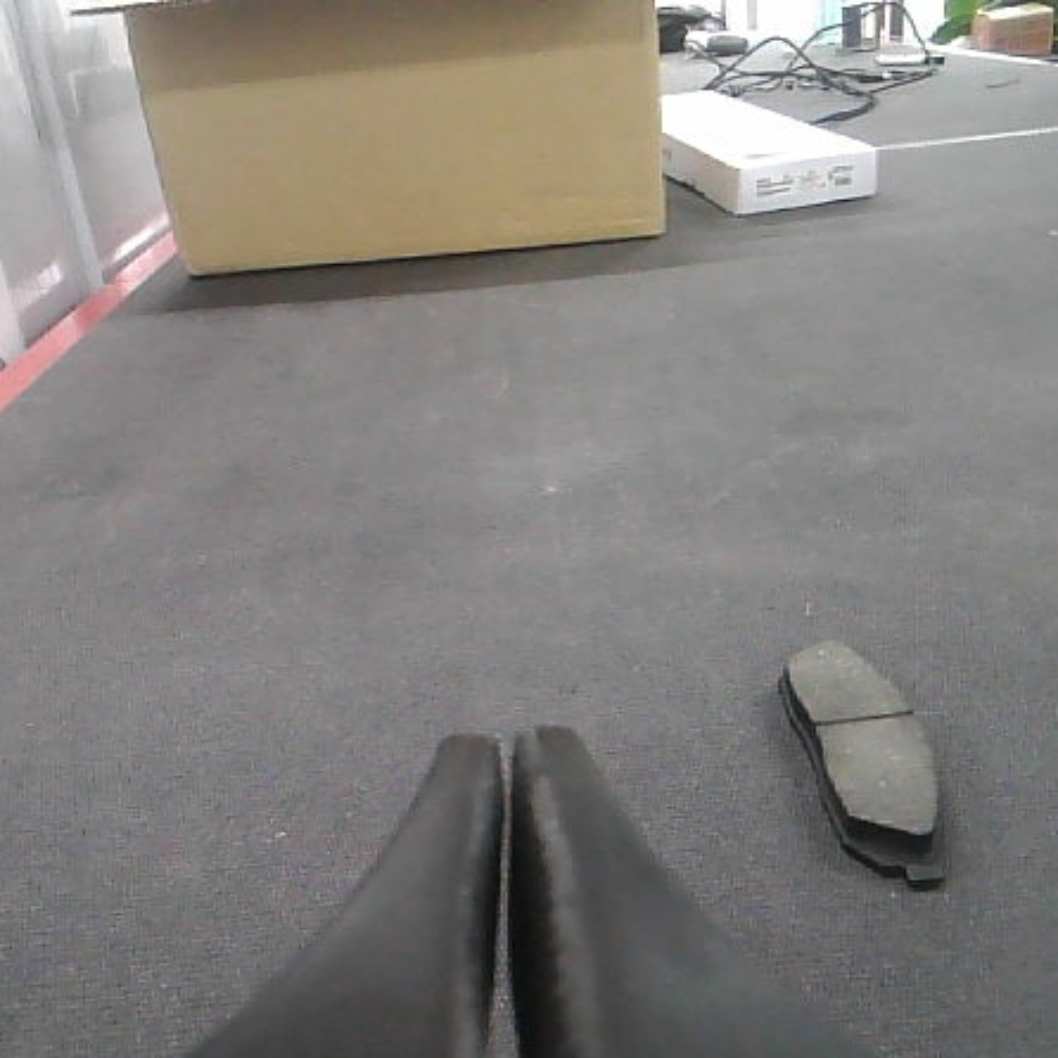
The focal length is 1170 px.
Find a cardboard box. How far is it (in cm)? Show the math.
Position in the image: (326, 131)
Edges: (153, 137), (658, 137)
Size in pixels = 658 - 153 = 505 px
Actual size: about 44.9 cm
Depth = focal length * actual size / size in pixels = 1170 * 44.9 / 505 = 104.0 cm
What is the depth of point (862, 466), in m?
0.58
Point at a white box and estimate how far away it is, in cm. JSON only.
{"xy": [753, 160], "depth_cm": 112.5}
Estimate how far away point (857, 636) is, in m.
0.44
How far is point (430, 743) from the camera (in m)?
0.41
